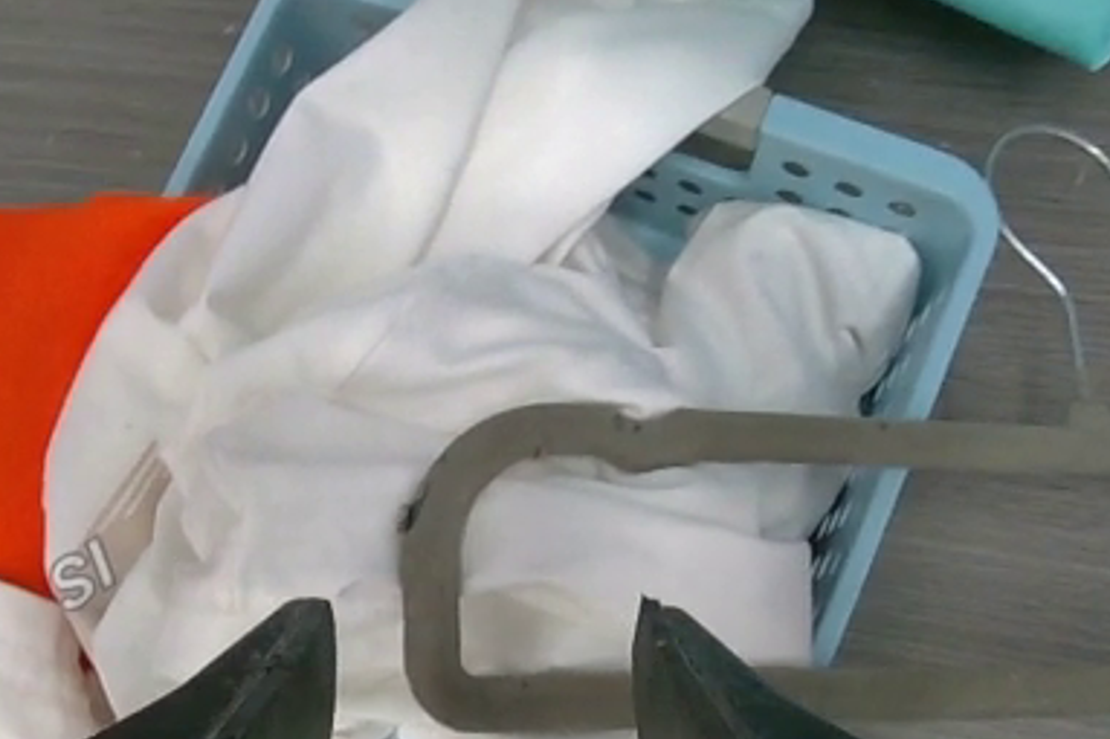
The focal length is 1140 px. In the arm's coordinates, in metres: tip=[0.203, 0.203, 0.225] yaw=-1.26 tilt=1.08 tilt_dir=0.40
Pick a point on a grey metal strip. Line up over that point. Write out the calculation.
Grey metal strip: pixel (566, 699)
Where the gripper would land: (557, 662)
Gap right in the picture: about 0.002 m
Gap up in the picture: about -0.008 m
Picture right, in the arm's axes = (cos(yaw), sin(yaw)) = (cos(-1.26), sin(-1.26)) = (0.306, -0.952)
Picture up, in the arm's axes = (-sin(yaw), cos(yaw)) = (0.952, 0.306)
Move = gap right * picture right + gap up * picture up = 0.002 * (0.306, -0.952) + (-0.008) * (0.952, 0.306) = (-0.007, -0.004) m
Goal = tip + move = (0.203, 0.203) + (-0.007, -0.004) = (0.196, 0.199) m
Length of the move = sqrt((-0.007)^2 + (-0.004)^2) = 0.008 m
Lined up to begin with (within 0.02 m)? 0.008 < 0.02, so yes
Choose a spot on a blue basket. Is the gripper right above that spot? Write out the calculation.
Blue basket: pixel (818, 160)
Where the gripper would land: (557, 662)
Gap right in the picture: about 0.065 m
Gap up in the picture: about 0.129 m
Picture right, in the arm's axes = (cos(yaw), sin(yaw)) = (cos(-1.26), sin(-1.26)) = (0.306, -0.952)
Picture up, in the arm's axes = (-sin(yaw), cos(yaw)) = (0.952, 0.306)
Move = gap right * picture right + gap up * picture up = 0.065 * (0.306, -0.952) + 0.129 * (0.952, 0.306) = (0.143, -0.022) m
Goal = tip + move = (0.203, 0.203) + (0.143, -0.022) = (0.346, 0.181) m
Length of the move = sqrt(0.143^2 + (-0.022)^2) = 0.145 m
Lined up (within 0.02 m)? 0.145 >= 0.02, so no
